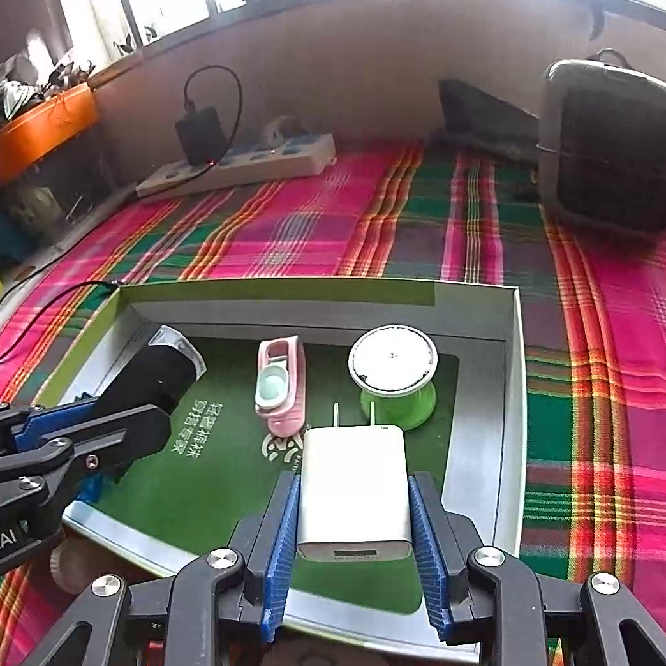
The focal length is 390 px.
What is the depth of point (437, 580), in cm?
7.4
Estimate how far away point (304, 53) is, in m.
0.341
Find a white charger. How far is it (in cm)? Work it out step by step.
Position in the image: (354, 493)
Edge pixels: (301, 483), (407, 483)
Size in pixels = 407 - 301 = 106 px
True size ≈ 3.1 cm
Depth = focal length · true size / size in pixels = 390 · 3.1 / 106 = 11.4 cm
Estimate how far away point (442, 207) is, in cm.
28.8
